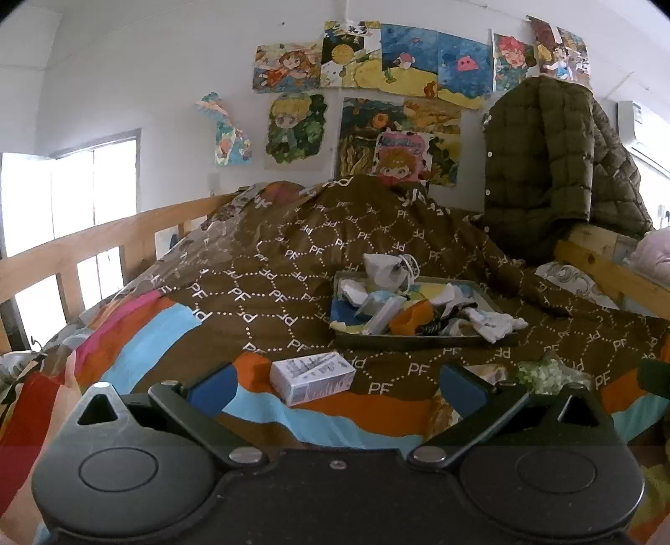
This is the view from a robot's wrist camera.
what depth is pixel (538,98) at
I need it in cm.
~73.8 centimetres

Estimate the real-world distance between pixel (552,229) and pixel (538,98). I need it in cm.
~45.4 centimetres

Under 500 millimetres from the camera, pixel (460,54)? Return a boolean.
false

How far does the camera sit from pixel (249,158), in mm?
~1198 millimetres

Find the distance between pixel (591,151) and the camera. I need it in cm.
~62.2 centimetres

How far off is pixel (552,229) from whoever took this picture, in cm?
~79.4 centimetres

